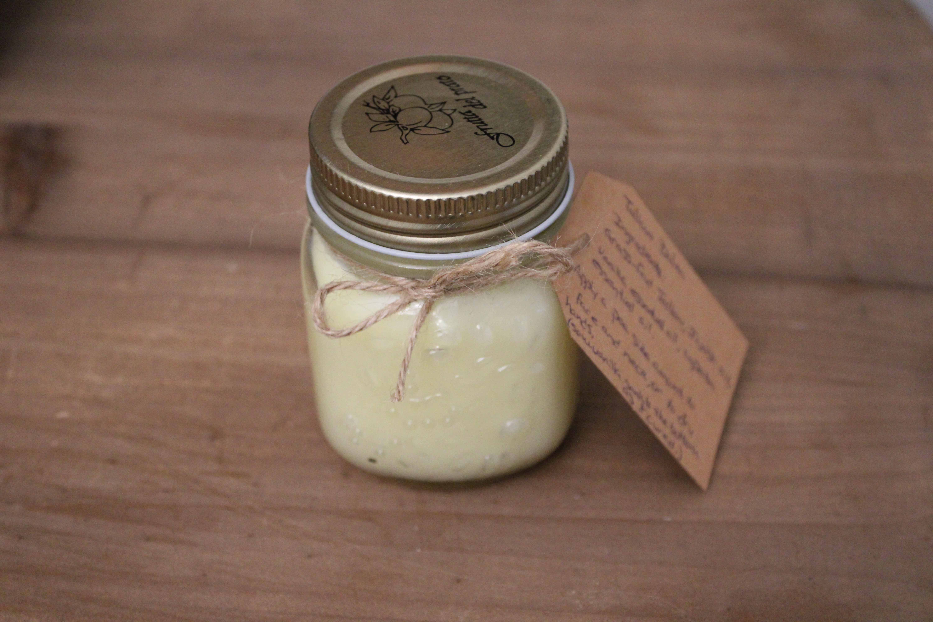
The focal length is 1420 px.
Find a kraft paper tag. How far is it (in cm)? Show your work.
Position in the image: (650, 323)
Edge pixels: (583, 184), (712, 472)
Size in the image = sqrt((712 - 583)^2 + (472 - 184)^2) = 316 px
Real size ≈ 9.2 cm
Depth = focal length * real size / size in the image = 1420 * 9.2 / 316 = 41.3 cm
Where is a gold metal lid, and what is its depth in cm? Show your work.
Position in the image: (438, 153)
Edge pixels: (312, 155), (565, 151)
Size in the image = sqrt((565 - 312)^2 + (155 - 151)^2) = 253 px
Real size ≈ 6.8 cm
Depth = focal length * real size / size in the image = 1420 * 6.8 / 253 = 38.2 cm
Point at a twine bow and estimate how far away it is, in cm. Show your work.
Position in the image: (448, 285)
Edge pixels: (315, 326), (588, 241)
Size in the image = sqrt((588 - 315)^2 + (326 - 241)^2) = 286 px
Real size ≈ 7.5 cm
Depth = focal length * real size / size in the image = 1420 * 7.5 / 286 = 37.2 cm
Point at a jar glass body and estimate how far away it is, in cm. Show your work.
Position in the image: (449, 382)
Edge pixels: (311, 352), (576, 403)
Size in the image = sqrt((576 - 311)^2 + (403 - 352)^2) = 270 px
Real size ≈ 7.5 cm
Depth = focal length * real size / size in the image = 1420 * 7.5 / 270 = 39.4 cm
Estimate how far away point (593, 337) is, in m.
0.40
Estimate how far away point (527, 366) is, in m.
0.40
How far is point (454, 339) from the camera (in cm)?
38.2
